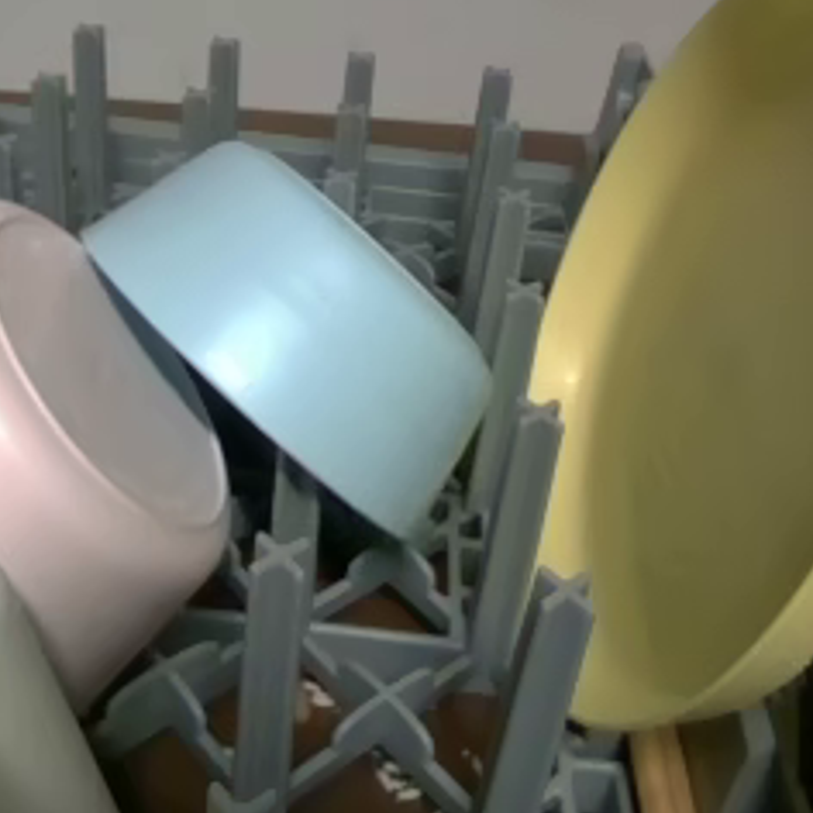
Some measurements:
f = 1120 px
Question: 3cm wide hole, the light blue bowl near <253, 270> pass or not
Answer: No

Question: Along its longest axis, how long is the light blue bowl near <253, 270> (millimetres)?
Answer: Probably 98mm.

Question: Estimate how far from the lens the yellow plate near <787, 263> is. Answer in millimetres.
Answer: Around 271mm.

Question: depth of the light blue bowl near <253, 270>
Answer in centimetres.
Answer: The camera is 25cm from the light blue bowl near <253, 270>.

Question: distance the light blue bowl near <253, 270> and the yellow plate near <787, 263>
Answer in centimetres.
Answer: Approximately 13cm.

